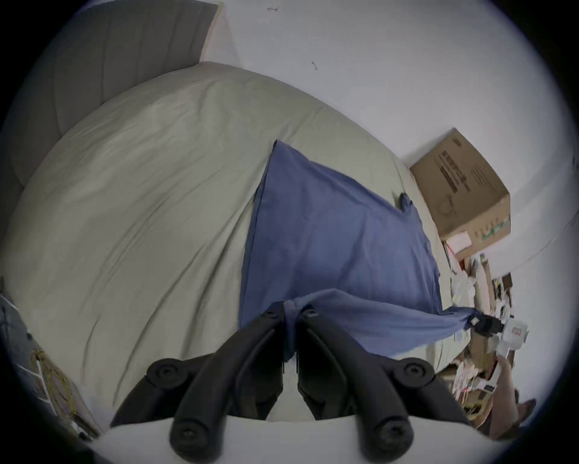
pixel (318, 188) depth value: 0.320 m
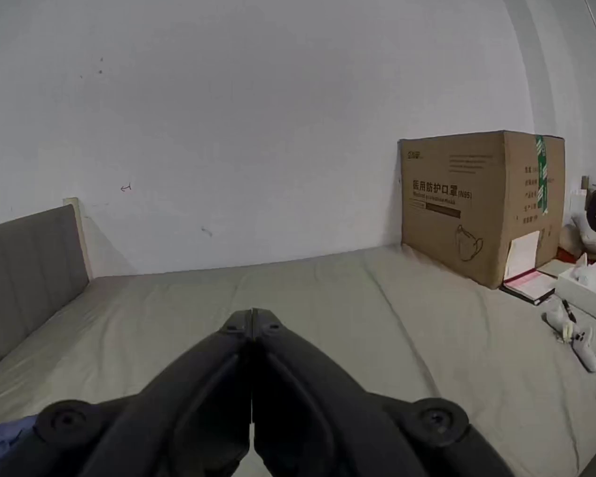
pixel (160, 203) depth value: 1.010 m
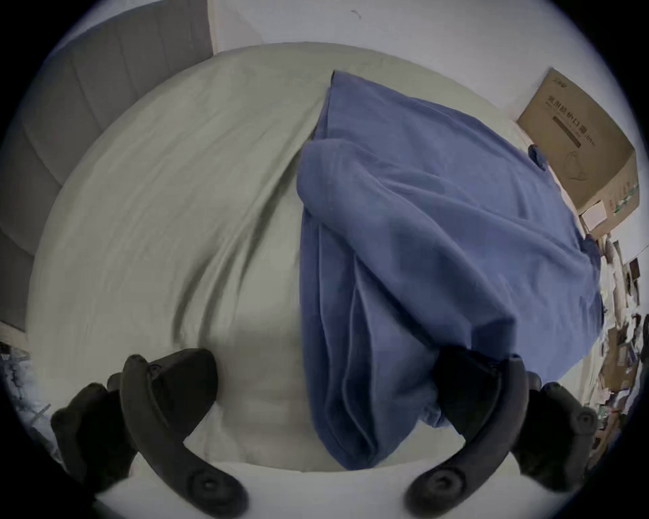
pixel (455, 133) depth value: 0.144 m
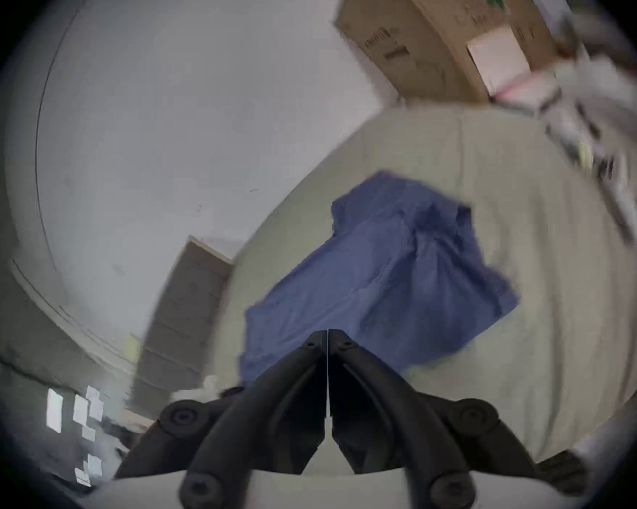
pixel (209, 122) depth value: 0.829 m
